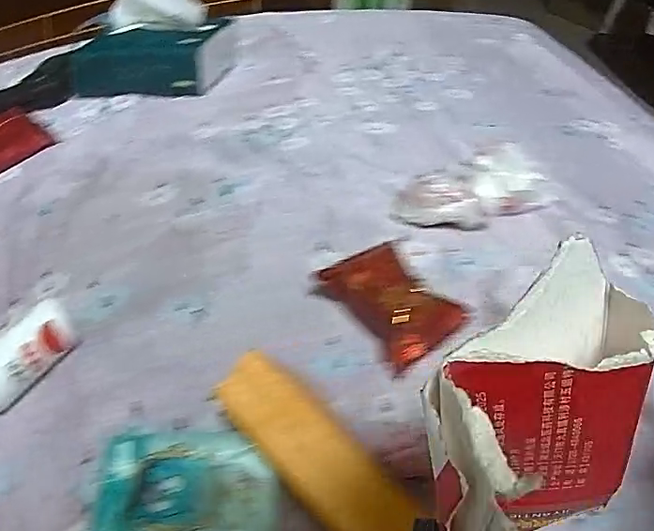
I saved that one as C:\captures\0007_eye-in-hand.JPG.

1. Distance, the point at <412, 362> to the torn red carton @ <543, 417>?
My estimate is 174 mm.
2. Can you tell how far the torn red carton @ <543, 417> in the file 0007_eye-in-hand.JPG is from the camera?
I'd estimate 100 mm.
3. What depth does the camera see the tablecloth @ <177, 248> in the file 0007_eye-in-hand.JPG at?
Its depth is about 350 mm.
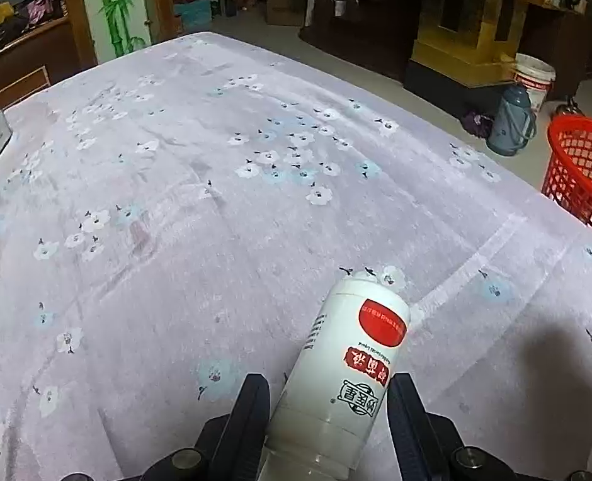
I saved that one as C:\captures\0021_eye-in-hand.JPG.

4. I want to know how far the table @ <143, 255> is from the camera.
Depth: 258 mm.
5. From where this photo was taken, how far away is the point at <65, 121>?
Roughly 454 mm from the viewpoint.
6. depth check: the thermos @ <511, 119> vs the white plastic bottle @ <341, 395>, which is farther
The thermos.
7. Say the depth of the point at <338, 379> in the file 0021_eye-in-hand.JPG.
102 mm from the camera.
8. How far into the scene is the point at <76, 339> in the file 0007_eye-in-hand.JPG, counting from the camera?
297 mm from the camera.
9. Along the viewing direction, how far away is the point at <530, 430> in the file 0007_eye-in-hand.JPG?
Around 101 mm.
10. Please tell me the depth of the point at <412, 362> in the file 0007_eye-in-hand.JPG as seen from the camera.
I'd estimate 273 mm.
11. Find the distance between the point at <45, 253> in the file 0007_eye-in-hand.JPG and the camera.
It's 353 mm away.
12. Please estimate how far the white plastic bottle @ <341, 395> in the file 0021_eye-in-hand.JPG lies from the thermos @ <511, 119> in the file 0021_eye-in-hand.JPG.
Roughly 1873 mm in a straight line.
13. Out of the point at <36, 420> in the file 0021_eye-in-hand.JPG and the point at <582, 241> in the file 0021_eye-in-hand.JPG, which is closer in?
Closer: the point at <36, 420> in the file 0021_eye-in-hand.JPG
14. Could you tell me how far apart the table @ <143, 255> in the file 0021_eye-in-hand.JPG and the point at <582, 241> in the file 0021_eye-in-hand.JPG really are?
Roughly 324 mm.
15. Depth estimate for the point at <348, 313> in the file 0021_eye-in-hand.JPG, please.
Close to 114 mm.
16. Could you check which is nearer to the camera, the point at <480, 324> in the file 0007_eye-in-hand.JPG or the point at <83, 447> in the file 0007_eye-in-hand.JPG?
The point at <83, 447> in the file 0007_eye-in-hand.JPG is the nearer one.
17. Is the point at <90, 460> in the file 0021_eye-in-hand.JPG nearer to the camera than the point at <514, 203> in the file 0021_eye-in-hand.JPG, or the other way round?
The nearer one is the point at <90, 460> in the file 0021_eye-in-hand.JPG.
